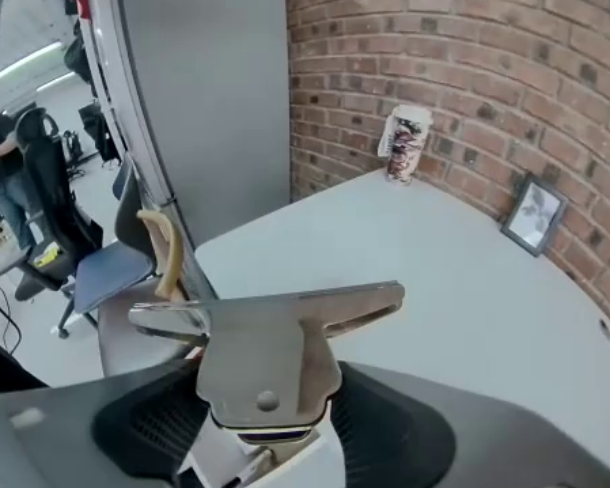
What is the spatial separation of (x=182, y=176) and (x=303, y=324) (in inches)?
24.61

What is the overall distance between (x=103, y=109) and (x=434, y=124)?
46.52 inches

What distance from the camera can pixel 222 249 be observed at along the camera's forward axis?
0.31 metres

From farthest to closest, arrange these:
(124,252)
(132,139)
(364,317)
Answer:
(124,252) > (132,139) > (364,317)

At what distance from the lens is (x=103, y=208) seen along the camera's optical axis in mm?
1820

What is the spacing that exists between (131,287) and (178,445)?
0.83 m

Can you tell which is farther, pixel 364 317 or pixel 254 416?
pixel 364 317

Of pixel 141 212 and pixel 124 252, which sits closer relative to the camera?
pixel 141 212

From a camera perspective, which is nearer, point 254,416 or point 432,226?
point 254,416

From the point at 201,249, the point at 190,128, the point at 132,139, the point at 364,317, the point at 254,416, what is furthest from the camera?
the point at 190,128

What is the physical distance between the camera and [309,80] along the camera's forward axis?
0.64 meters

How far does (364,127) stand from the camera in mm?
599

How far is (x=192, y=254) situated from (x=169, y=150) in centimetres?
38.1

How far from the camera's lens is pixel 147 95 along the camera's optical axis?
0.36m

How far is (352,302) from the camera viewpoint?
0.10m

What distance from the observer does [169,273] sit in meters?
0.33

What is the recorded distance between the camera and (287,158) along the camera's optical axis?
0.80 m

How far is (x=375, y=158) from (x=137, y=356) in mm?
949

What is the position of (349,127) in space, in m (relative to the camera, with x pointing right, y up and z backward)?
(0.152, 0.377, -0.634)

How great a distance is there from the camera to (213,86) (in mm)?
466

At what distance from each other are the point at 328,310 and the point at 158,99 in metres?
0.61

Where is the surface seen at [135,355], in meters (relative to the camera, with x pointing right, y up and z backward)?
(-0.497, -0.329, -0.430)

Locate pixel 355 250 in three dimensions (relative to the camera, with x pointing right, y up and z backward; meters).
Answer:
(0.078, -0.010, -0.321)
